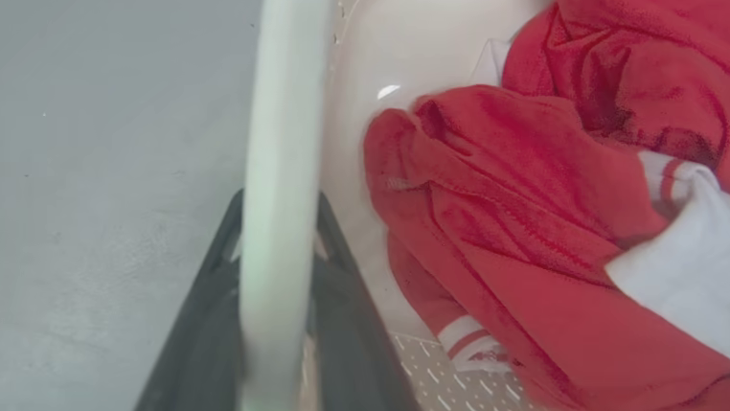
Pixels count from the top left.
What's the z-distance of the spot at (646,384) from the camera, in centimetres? 21.6
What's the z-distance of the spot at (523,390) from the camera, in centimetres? 24.8
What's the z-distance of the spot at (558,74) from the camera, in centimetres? 23.1
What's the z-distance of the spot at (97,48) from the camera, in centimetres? 24.5
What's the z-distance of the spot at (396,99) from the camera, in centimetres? 25.6
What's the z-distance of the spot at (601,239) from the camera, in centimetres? 20.3
